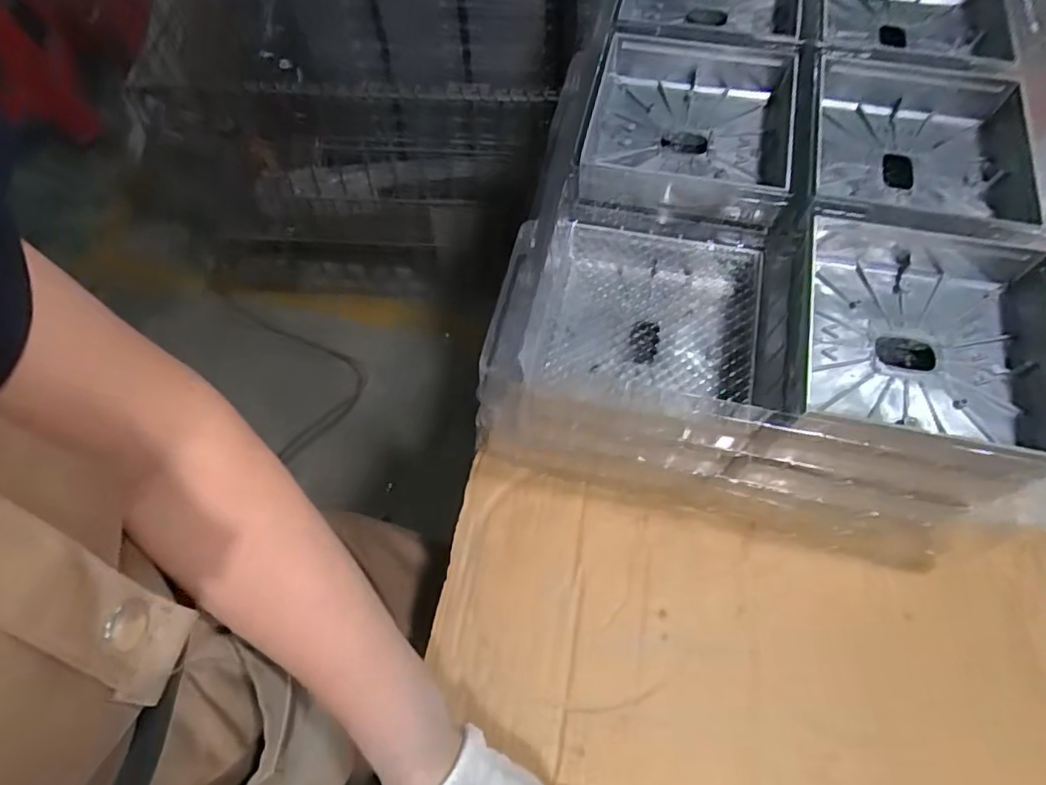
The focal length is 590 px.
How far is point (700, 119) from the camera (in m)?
0.399
